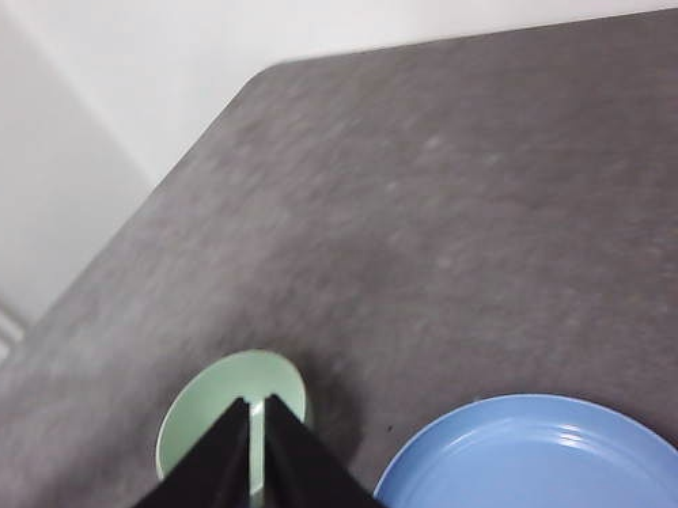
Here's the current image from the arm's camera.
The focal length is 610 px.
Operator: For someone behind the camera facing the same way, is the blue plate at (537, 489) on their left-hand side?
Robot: no
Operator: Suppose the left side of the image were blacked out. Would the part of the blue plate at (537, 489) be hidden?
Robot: no
